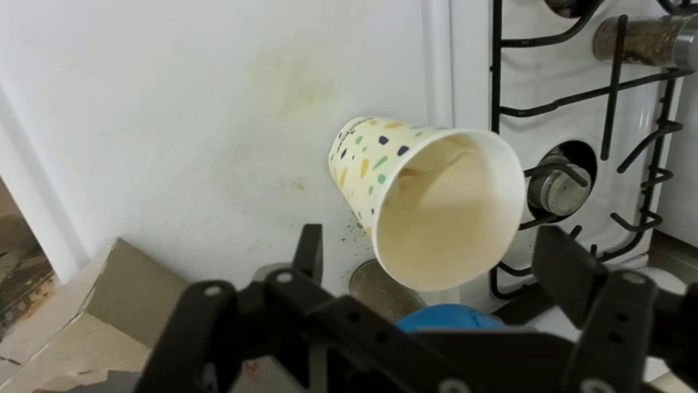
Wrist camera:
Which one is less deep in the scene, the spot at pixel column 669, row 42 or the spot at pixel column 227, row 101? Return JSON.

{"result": "spot at pixel column 227, row 101"}

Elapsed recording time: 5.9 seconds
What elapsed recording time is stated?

The stated elapsed recording time is 5.9 seconds.

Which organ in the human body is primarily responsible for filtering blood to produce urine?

The kidney

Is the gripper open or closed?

Open

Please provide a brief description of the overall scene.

The photo shows a white surface beside a white gas stove with black metal grates, and a patterned paper cup is tilted in the centre. A cardboard object is visible at the lower left, and a jar with a metal lid rests at the upper right. Black gripper parts extend across the lower portion of the view.

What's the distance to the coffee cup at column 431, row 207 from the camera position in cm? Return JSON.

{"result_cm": 26.2}

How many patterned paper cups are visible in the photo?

One

